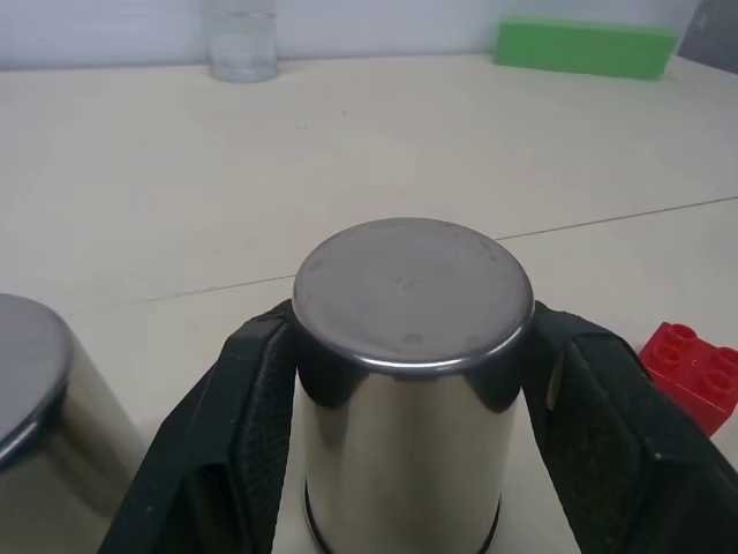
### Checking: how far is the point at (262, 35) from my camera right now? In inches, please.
17.9 in

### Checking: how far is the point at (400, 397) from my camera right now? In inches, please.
3.0 in

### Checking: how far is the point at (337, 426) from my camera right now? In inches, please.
3.4 in

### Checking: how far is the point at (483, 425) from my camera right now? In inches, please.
3.4 in

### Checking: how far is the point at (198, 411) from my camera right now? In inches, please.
2.5 in

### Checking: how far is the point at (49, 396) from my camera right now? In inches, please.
2.9 in

